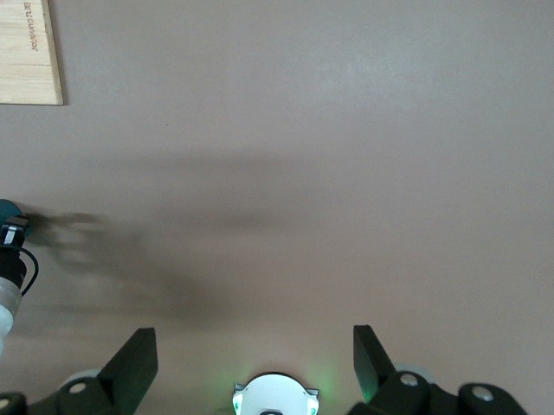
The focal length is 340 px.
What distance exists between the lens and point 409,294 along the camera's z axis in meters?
0.638

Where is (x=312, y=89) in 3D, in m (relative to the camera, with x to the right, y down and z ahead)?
(0.055, -0.196, 0.549)

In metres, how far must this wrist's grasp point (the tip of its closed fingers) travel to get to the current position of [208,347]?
0.604

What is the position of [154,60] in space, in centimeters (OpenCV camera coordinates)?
(-20.7, -24.7, 55.4)

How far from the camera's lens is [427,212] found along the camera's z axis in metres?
0.592

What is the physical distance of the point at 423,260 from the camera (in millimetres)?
617

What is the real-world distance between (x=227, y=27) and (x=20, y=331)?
76.3 centimetres

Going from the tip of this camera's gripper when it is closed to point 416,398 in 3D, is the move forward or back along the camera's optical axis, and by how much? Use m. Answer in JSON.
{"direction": "back", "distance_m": 0.068}

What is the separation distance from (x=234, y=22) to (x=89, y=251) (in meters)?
0.505

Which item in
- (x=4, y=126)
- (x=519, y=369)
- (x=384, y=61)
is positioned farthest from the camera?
(x=519, y=369)

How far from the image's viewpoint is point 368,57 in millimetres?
530

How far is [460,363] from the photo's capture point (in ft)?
2.207

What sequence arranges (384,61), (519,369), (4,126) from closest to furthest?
(384,61) → (4,126) → (519,369)

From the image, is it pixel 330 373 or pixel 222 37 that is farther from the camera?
pixel 330 373

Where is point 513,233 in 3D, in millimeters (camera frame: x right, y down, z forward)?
(418, 45, 592)

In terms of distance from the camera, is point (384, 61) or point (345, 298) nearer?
point (384, 61)

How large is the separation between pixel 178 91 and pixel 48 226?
378mm

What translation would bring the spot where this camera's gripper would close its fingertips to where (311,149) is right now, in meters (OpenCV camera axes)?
(0.066, -0.162, 0.412)

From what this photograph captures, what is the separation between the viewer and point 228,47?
54.1 cm

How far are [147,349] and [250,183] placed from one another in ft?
1.548

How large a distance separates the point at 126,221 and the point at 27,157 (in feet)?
0.702

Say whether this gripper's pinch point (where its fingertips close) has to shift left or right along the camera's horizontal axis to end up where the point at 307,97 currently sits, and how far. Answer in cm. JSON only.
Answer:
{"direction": "right", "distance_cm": 5.8}

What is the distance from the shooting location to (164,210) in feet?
2.049

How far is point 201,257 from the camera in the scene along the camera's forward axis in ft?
2.119

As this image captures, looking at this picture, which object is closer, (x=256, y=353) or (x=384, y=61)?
(x=384, y=61)

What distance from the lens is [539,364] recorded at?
66.1 cm

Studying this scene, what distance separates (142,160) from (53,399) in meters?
0.552
